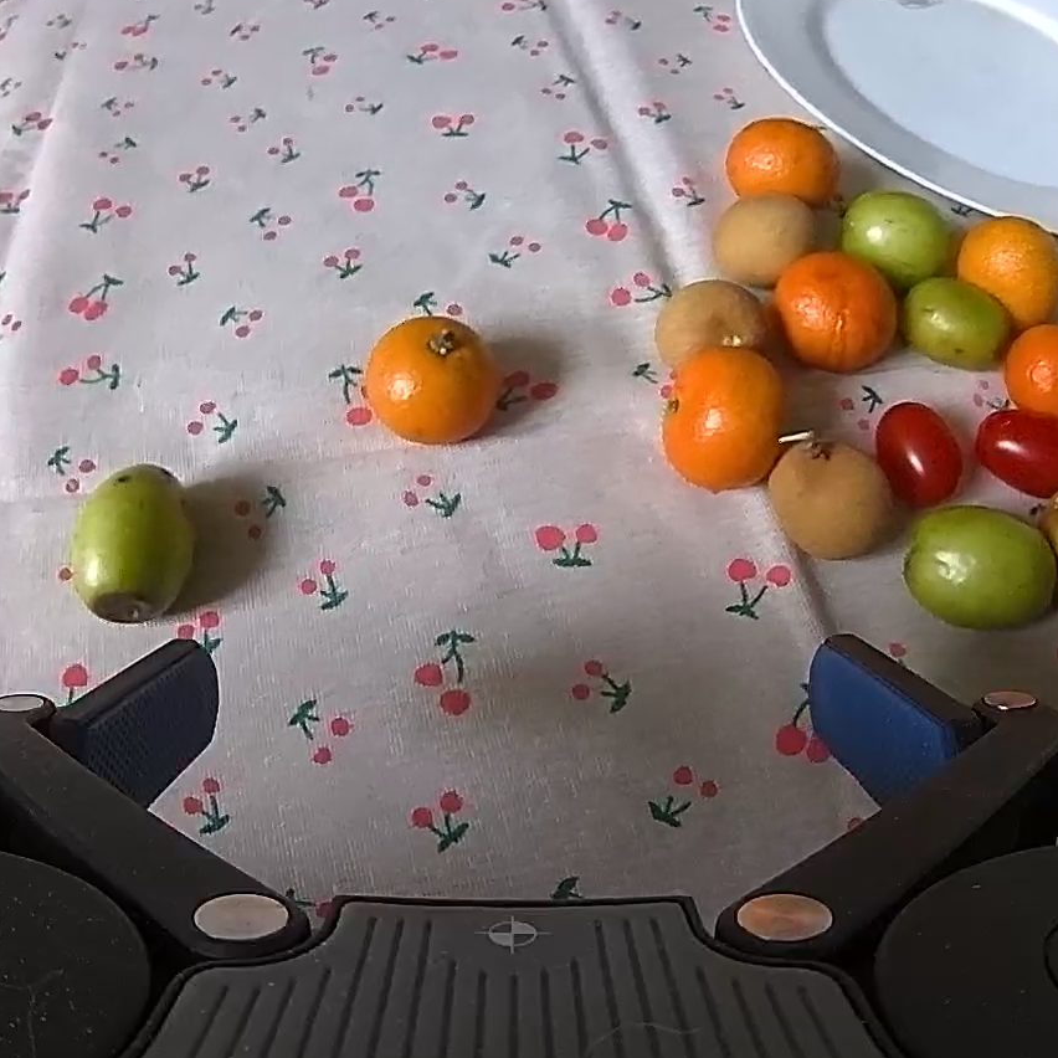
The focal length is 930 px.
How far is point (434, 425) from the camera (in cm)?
21.2
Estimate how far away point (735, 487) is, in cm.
20.6
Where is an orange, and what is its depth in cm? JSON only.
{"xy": [835, 308], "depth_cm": 22.0}
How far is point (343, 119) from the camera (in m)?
0.296
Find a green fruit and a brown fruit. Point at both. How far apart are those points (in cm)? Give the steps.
Green fruit: at (980, 565), depth ≈ 18.0 cm
Brown fruit: at (827, 493), depth ≈ 19.2 cm
Difference in the image plane ≈ 3.6 cm
Depth difference = 19.2 - 18.0 = 1.2 cm
Total distance = sqrt(difference in the image plane^2 + depth difference^2) = sqrt(3.6^2 + 1.2^2) = 3.8 cm
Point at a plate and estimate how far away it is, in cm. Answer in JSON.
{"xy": [945, 61], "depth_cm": 31.7}
